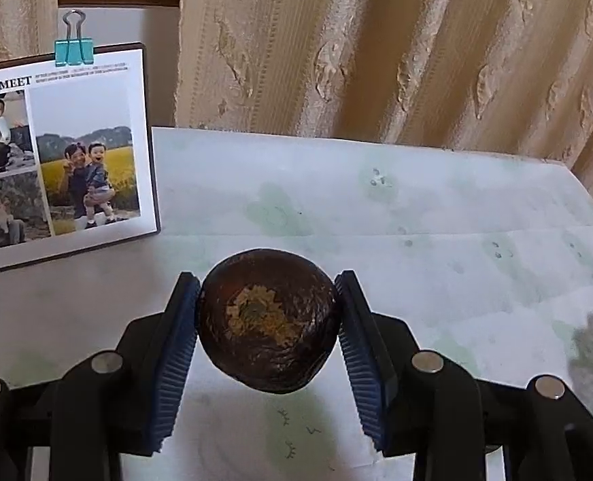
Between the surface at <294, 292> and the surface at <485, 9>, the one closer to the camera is the surface at <294, 292>.
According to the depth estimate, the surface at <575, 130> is 772 mm from the camera.
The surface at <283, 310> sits 109 mm from the camera.
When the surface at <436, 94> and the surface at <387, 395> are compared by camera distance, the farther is the surface at <436, 94>.
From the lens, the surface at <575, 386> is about 292 mm away.
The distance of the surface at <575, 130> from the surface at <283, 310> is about 954 mm.
